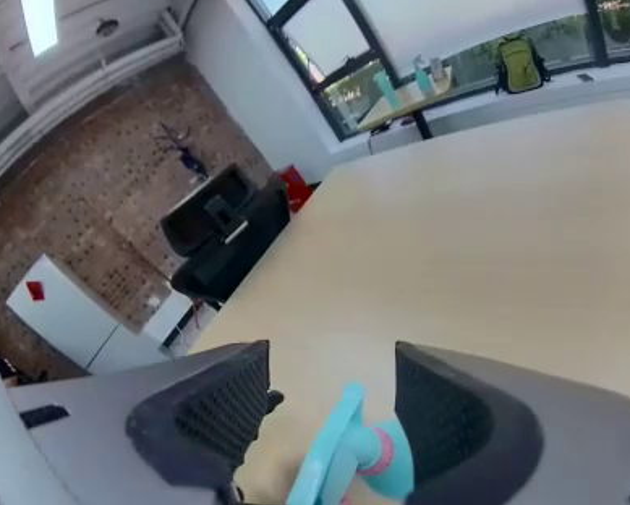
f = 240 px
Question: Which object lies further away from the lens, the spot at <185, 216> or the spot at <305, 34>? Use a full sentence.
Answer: Looking at the spot at <185, 216> and the spot at <305, 34>, the one further back is the spot at <305, 34>.

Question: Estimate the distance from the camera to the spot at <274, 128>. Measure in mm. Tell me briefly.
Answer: The camera depth at the spot at <274, 128> is 2901 mm.

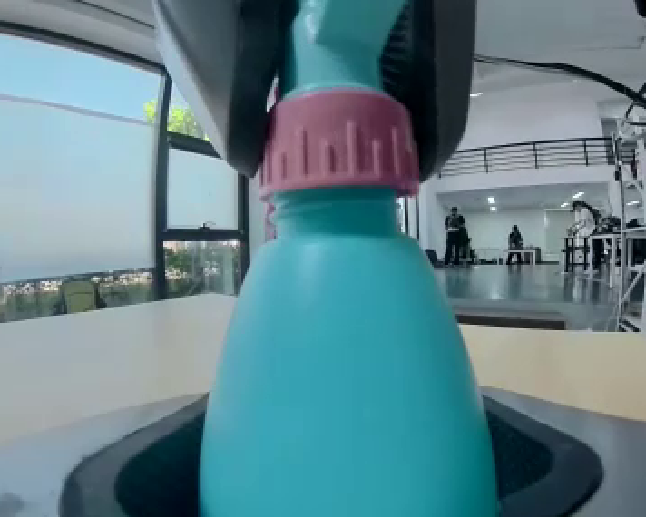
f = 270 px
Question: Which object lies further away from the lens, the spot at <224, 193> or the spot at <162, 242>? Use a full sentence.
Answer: Looking at the spot at <224, 193> and the spot at <162, 242>, the one further back is the spot at <224, 193>.

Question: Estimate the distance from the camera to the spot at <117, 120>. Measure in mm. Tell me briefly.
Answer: The camera depth at the spot at <117, 120> is 1877 mm.

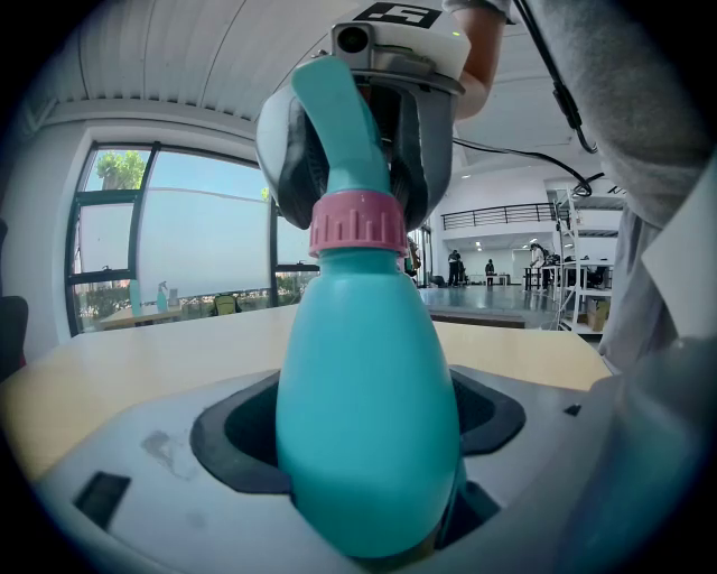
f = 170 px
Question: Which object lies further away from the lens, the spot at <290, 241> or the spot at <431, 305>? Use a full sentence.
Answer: Looking at the spot at <290, 241> and the spot at <431, 305>, the one further back is the spot at <431, 305>.

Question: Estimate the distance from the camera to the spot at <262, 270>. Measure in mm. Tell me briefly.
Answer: The camera depth at the spot at <262, 270> is 2215 mm.

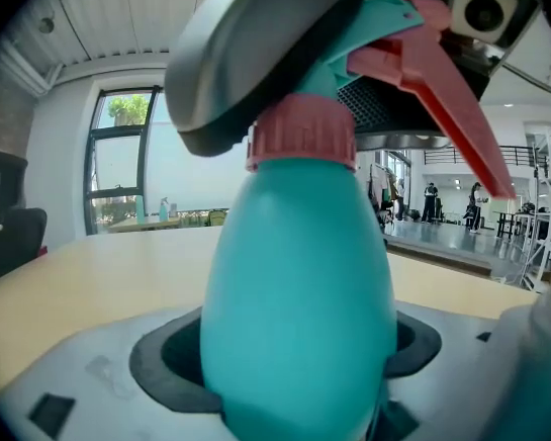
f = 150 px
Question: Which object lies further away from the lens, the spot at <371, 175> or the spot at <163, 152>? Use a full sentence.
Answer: Looking at the spot at <371, 175> and the spot at <163, 152>, the one further back is the spot at <371, 175>.

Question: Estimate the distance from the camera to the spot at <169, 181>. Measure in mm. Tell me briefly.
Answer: The camera depth at the spot at <169, 181> is 2020 mm.

